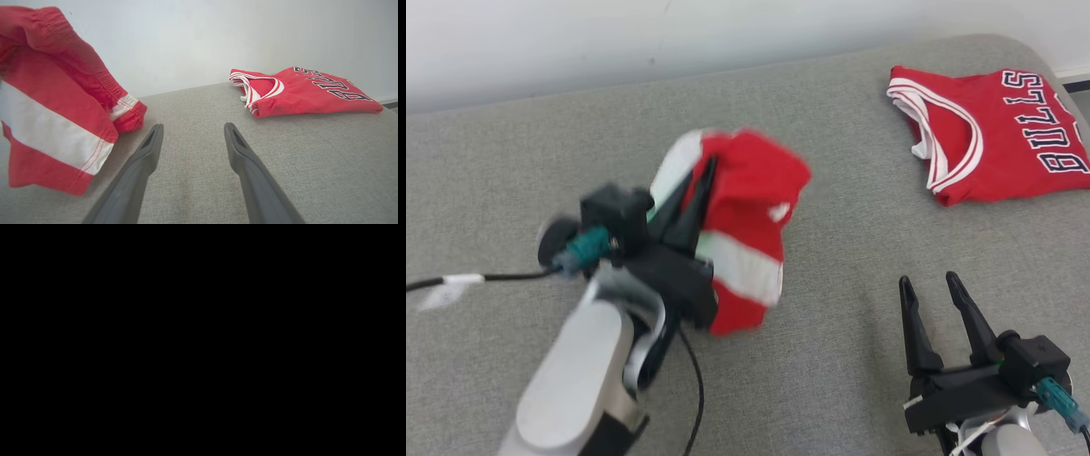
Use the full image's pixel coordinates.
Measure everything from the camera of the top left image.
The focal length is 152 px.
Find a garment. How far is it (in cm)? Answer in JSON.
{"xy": [56, 124], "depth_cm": 15.0}
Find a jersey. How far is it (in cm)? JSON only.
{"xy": [301, 91], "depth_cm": 24.4}
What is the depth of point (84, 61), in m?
0.16
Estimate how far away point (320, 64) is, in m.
0.54
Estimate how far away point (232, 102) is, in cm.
30.0
